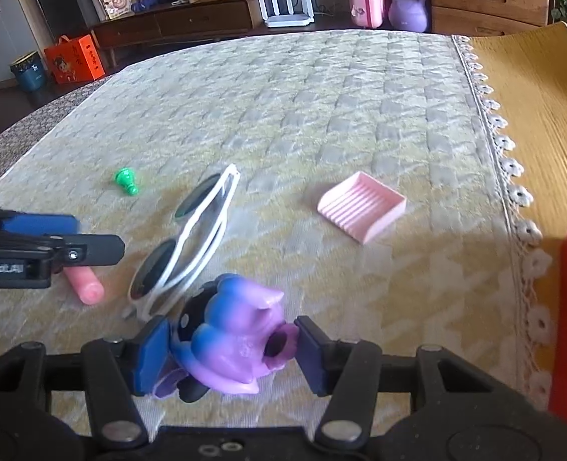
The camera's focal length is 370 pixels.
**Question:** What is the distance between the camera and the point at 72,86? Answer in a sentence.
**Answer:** The point at 72,86 is at a depth of 2045 millimetres.

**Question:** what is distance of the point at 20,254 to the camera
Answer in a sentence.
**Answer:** The point at 20,254 has a depth from the camera of 136 millimetres.

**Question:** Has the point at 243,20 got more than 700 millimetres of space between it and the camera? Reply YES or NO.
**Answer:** YES.

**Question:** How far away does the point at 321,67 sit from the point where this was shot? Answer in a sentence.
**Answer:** The image puts the point at 321,67 at a depth of 410 millimetres.

